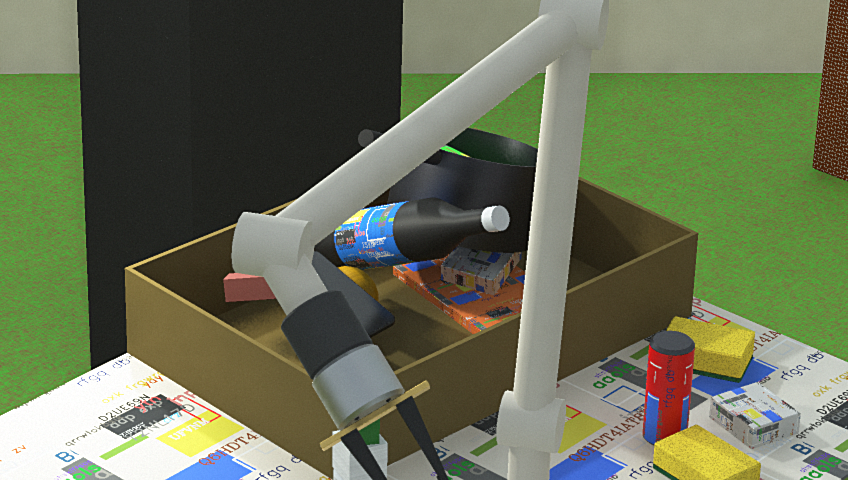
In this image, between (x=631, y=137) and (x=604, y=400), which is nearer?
(x=604, y=400)

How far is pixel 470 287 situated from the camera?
3.454 meters

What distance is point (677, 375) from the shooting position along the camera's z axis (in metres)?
3.113

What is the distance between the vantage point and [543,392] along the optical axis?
2.903 m

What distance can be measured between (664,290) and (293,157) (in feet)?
4.553

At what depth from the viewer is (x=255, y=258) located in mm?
2538

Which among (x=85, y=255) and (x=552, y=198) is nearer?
(x=552, y=198)

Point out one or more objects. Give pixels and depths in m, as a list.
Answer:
- can (668, 385): 3.119 m
- bottle (407, 233): 3.268 m

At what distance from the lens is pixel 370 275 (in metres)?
3.509

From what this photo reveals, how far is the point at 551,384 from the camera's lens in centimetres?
290.6

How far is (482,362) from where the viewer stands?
124.82 inches

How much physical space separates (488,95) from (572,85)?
0.140 meters

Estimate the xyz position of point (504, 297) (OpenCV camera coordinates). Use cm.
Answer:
(10.3, 7.4, 344.0)

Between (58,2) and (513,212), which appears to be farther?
(58,2)

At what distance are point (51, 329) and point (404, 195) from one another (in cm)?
180.2

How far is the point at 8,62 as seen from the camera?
6058 millimetres

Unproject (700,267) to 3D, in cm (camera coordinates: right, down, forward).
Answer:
(55.1, 5.5, 535.1)

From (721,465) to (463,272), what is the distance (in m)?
0.520
